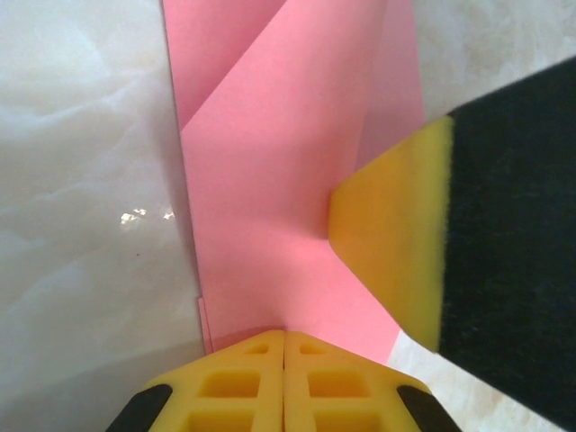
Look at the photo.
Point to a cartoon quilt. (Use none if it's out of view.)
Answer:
none
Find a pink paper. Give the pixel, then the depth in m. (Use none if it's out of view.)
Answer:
(269, 208), 0.093 m
